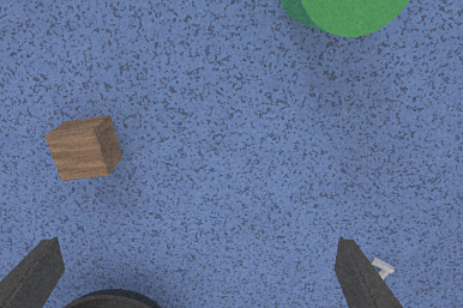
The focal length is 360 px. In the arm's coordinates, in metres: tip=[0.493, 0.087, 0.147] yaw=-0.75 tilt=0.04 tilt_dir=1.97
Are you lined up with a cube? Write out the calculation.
Cube: pixel (84, 148)
Spot straight below the gripper: (217, 150)
Gap right in the image ~ -0.067 m
Gap up in the image ~ 0.010 m
Image right, in the arm's axes = (cos(yaw), sin(yaw)) = (cos(-0.75), sin(-0.75)) = (0.732, -0.682)
Image up, in the arm's axes = (-sin(yaw), cos(yaw)) = (0.682, 0.732)
Move = gap right * image right + gap up * image up = -0.067 * (0.732, -0.682) + 0.010 * (0.682, 0.732) = (-0.042, 0.053) m
Target = tip + move = (0.493, 0.087) + (-0.042, 0.053) = (0.451, 0.140) m
Length of the move = sqrt((-0.042)**2 + 0.053**2) = 0.068 m
Lined up (within 0.02 m)? 0.068 >= 0.02, so no
